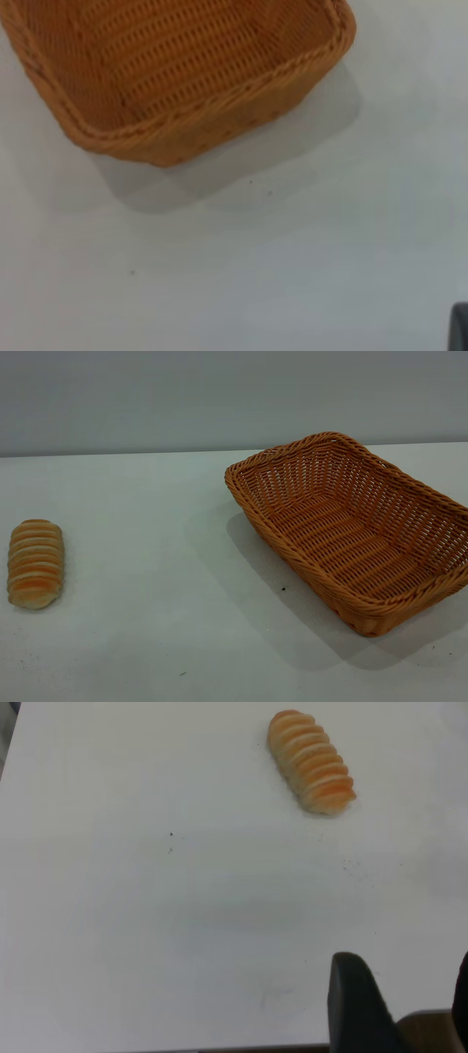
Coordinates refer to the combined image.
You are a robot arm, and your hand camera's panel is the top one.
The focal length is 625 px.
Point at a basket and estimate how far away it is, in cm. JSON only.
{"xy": [168, 33], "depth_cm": 50.5}
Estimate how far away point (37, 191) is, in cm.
45.3
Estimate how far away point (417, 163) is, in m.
0.459
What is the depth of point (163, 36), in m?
0.504
